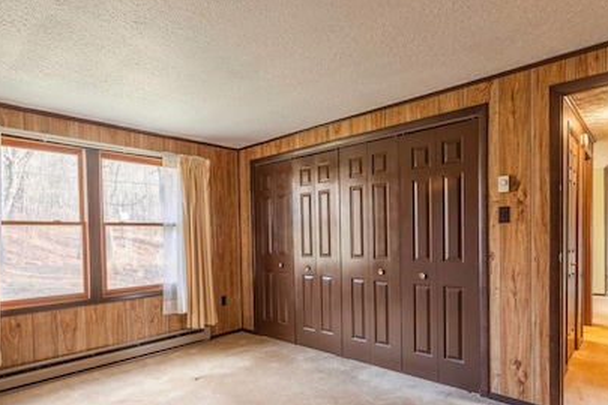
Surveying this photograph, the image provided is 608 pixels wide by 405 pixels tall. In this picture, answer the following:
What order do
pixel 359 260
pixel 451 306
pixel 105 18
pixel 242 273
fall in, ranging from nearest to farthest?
pixel 105 18, pixel 451 306, pixel 359 260, pixel 242 273

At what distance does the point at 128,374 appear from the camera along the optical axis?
3.35 meters

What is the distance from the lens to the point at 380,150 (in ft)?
12.2

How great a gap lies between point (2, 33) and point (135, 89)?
0.93 m

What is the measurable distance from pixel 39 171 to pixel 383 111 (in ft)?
10.4

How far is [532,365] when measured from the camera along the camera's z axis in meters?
2.73

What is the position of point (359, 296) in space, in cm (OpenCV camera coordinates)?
(53, 94, 381)

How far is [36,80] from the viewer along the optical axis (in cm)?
280

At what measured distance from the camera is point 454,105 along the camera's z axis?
3.28 metres

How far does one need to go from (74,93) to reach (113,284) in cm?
185

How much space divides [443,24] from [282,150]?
8.21 ft

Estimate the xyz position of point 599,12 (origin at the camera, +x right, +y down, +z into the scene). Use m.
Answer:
(1.54, -0.97, 2.30)

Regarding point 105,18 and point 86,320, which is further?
point 86,320

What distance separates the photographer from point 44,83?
286cm

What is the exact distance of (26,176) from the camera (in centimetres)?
336

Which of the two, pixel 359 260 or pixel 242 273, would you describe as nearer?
pixel 359 260

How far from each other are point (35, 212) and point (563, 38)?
4.14 m

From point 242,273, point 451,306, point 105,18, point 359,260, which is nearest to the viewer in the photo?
point 105,18

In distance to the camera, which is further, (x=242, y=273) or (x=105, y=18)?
(x=242, y=273)

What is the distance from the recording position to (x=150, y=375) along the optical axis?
10.9ft

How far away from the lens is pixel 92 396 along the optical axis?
9.32ft

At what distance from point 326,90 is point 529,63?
1.41 meters

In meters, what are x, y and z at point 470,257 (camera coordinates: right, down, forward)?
(1.29, 0.45, 3.11)
